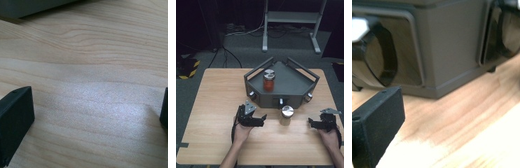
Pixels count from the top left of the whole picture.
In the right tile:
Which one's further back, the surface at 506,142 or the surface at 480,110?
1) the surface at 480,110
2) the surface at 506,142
1)

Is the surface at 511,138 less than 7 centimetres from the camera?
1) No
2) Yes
1)

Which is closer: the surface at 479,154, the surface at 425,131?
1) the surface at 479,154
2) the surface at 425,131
1)

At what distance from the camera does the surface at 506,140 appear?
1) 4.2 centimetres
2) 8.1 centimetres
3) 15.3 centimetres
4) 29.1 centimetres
3)

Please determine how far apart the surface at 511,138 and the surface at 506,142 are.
0.6 centimetres

